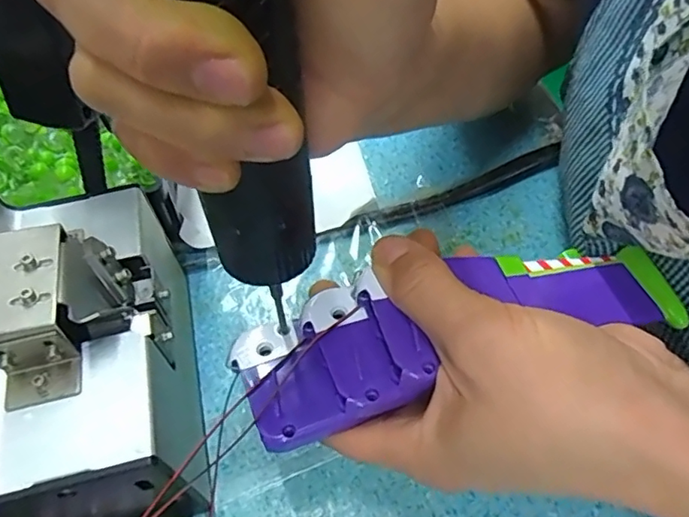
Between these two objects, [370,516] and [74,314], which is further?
[370,516]

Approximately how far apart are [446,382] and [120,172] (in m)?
0.219

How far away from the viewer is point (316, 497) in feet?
0.802

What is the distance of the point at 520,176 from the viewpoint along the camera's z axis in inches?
13.46

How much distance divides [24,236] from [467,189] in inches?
9.22

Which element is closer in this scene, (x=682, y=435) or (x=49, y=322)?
(x=682, y=435)

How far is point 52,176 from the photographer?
1.042 feet

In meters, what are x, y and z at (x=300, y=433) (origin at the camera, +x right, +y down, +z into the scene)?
(-0.016, 0.063, 0.198)

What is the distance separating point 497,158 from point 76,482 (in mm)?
293

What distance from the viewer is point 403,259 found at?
19.7 centimetres

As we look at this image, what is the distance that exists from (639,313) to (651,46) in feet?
0.332

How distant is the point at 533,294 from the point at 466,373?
0.209ft

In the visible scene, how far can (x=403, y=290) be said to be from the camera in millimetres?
188

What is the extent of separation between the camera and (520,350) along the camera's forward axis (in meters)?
0.157

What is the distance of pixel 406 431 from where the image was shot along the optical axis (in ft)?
0.619

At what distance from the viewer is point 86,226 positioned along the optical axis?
9.56 inches

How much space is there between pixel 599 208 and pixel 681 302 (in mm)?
51

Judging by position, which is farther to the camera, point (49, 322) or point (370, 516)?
point (370, 516)

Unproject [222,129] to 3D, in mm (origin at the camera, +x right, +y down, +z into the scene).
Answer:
(-27, -29, 126)

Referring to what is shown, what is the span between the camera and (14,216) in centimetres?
23.8

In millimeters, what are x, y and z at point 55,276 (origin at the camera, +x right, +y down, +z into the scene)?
(-100, 6, 193)

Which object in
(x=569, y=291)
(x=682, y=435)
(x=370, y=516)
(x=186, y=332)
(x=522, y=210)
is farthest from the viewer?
(x=522, y=210)

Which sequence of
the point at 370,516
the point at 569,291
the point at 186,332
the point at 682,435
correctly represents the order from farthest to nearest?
the point at 186,332 > the point at 370,516 > the point at 569,291 > the point at 682,435
